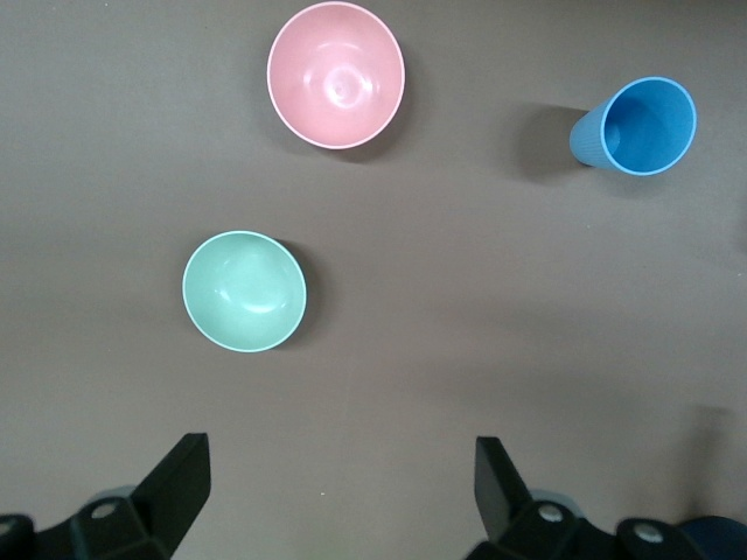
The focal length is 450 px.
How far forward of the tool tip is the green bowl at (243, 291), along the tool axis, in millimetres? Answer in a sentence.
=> Only counting the approach direction, the green bowl at (243, 291) is forward of the fingertip plane by 376 mm.
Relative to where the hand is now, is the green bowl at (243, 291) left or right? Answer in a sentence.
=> Horizontally, the green bowl at (243, 291) is offset from the gripper to the left.
